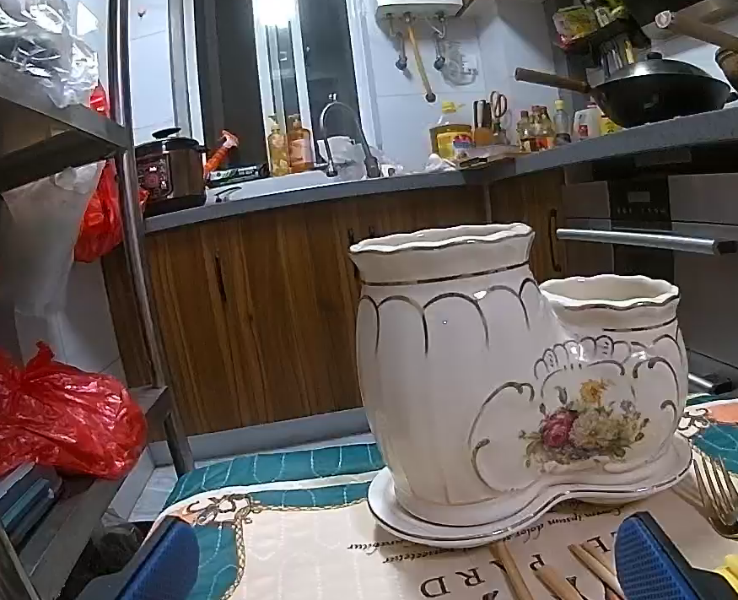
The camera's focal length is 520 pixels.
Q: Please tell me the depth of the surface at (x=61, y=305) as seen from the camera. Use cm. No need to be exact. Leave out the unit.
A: 96
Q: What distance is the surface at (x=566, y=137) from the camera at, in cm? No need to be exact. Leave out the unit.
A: 172
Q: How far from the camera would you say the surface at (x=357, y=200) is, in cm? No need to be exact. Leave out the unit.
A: 153
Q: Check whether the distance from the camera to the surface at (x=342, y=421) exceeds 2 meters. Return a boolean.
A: false
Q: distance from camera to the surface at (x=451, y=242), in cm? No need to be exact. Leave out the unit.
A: 20
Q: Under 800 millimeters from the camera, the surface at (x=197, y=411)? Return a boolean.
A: false
